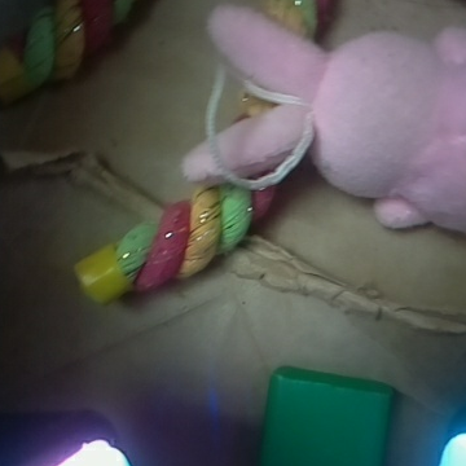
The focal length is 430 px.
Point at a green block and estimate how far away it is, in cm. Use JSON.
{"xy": [325, 421], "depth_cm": 12.1}
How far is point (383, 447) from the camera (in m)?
0.12
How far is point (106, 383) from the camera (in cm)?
13.7
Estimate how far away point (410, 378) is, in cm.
13.3
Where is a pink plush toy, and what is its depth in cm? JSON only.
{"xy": [449, 135], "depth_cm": 10.8}
